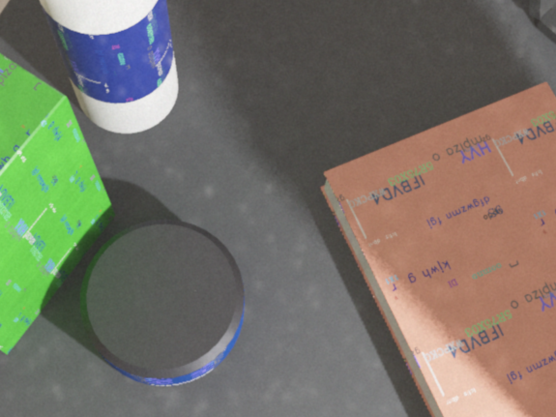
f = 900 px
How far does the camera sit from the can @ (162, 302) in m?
Roughly 0.467 meters
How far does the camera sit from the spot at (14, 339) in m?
Roughly 0.485 meters
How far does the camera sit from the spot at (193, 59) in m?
Roughly 0.552 meters
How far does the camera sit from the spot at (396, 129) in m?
Roughly 0.542 meters
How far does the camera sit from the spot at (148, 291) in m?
Roughly 0.468 meters
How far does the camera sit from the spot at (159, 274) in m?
Roughly 0.472 meters
